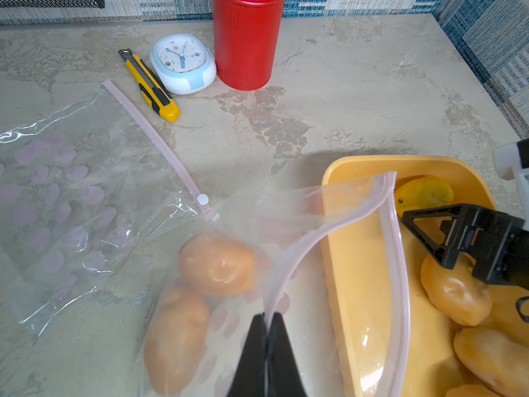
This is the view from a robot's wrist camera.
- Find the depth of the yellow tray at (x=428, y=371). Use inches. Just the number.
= 11.3
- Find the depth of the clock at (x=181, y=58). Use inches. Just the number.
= 14.9
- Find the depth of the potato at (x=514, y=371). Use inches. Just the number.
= 9.4
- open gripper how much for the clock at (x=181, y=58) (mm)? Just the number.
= 95
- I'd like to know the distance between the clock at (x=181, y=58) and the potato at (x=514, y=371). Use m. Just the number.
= 0.575
